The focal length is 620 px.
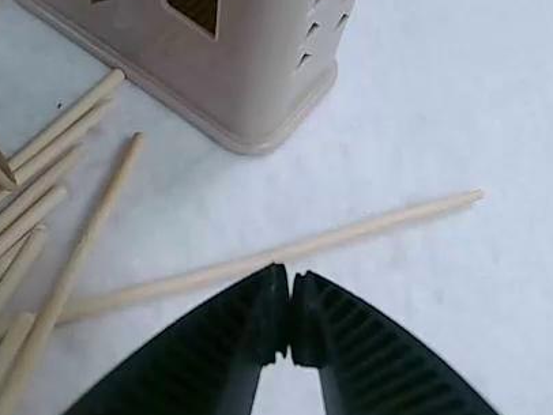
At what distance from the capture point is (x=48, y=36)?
0.882ft

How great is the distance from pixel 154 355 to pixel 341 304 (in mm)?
37

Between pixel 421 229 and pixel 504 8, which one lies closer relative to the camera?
pixel 421 229

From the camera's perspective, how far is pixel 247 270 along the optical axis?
0.236 metres

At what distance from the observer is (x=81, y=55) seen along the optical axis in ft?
0.876

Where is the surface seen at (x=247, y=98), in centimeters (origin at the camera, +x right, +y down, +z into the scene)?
(-1.1, -4.0, 22.8)

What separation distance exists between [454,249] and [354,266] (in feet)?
0.141

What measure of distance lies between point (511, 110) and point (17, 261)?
0.720 ft

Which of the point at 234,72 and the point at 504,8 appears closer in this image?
the point at 234,72

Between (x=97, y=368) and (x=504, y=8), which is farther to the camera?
(x=504, y=8)

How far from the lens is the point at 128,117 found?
257 millimetres

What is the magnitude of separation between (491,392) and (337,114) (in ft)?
0.423

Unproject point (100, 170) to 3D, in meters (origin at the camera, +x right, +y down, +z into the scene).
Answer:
(-0.069, -0.014, 0.246)

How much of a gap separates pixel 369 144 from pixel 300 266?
65mm

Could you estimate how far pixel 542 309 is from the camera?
0.244 m

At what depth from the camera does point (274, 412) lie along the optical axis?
21.6 centimetres

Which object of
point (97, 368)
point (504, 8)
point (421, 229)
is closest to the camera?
point (97, 368)

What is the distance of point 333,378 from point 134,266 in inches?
5.60

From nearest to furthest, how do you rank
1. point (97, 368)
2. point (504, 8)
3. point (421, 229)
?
point (97, 368) → point (421, 229) → point (504, 8)

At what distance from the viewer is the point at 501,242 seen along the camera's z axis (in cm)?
25.4

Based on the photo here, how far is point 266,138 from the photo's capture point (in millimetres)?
253

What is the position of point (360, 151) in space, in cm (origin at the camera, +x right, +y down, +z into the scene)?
(3.6, -2.4, 26.4)

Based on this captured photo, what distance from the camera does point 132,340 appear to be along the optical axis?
8.67 inches
